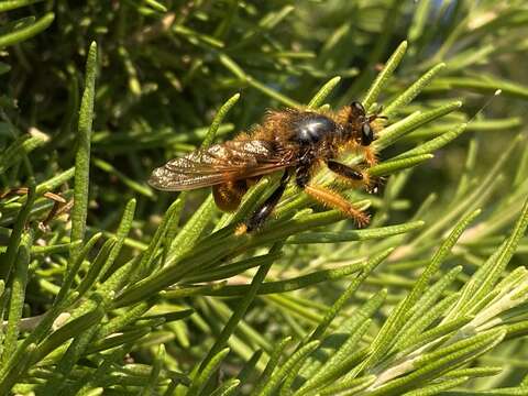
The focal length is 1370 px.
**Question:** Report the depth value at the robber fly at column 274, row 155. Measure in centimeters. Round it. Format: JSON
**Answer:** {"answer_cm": 15}

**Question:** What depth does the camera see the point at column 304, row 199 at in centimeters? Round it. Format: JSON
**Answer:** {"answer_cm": 13}

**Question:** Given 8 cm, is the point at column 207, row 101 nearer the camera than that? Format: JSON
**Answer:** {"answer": false}

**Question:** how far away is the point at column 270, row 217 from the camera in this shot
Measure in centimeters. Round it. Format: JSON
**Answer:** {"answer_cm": 13}

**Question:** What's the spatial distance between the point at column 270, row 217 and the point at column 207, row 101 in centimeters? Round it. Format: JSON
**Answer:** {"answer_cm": 5}

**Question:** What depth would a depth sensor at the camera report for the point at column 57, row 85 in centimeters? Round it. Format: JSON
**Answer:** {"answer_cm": 16}

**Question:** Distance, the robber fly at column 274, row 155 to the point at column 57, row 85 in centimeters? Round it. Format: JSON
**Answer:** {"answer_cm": 3}

